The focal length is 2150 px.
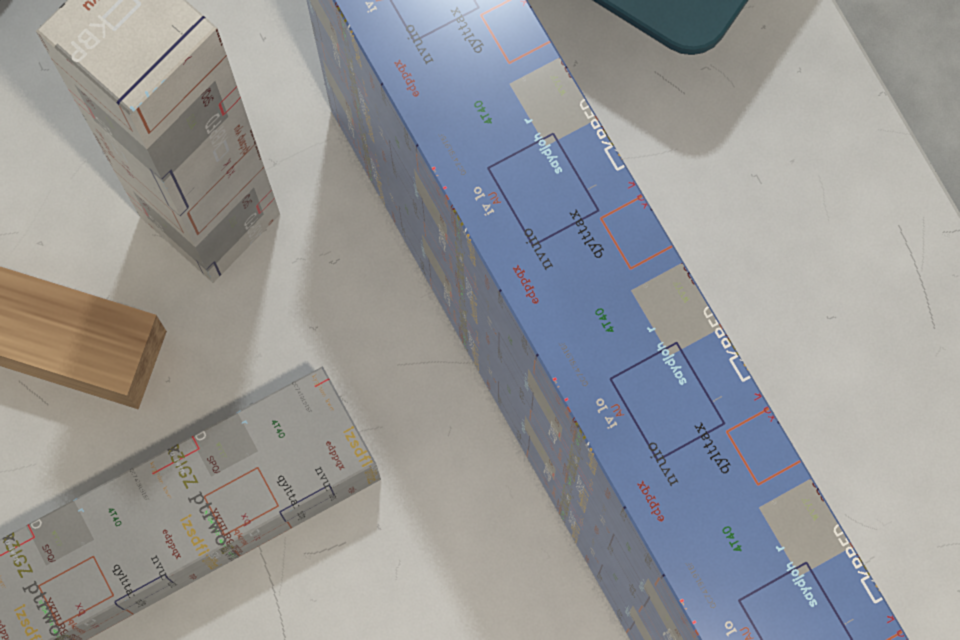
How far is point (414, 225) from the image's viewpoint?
2.714 feet

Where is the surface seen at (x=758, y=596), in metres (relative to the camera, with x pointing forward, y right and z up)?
(0.669, 0.086, -0.086)

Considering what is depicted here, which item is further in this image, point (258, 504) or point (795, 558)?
point (258, 504)

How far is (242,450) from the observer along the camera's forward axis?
832mm

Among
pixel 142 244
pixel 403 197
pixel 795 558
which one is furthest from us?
pixel 142 244

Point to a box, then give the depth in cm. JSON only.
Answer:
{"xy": [167, 121], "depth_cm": 71.5}

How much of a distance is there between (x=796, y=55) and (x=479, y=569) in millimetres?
255

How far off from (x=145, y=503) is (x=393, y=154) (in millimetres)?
171

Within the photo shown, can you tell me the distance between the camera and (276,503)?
2.715 ft

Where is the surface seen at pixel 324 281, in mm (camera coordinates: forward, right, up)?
(888, -64, 16)

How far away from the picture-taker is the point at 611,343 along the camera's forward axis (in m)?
0.688

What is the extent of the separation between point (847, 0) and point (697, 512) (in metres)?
1.243

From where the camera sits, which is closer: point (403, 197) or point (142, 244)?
point (403, 197)

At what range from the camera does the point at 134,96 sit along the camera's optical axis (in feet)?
2.248

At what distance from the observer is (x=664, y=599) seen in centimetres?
69.4

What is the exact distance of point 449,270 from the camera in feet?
2.604

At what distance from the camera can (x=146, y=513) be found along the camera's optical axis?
2.713ft

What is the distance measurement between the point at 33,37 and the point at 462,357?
0.230 metres
